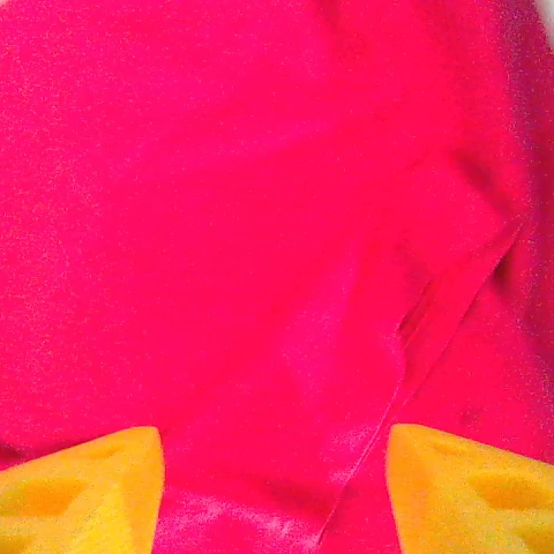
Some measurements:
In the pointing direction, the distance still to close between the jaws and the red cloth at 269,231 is 132 millimetres.
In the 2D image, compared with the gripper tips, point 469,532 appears lower.
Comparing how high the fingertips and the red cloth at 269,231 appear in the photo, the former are lower.
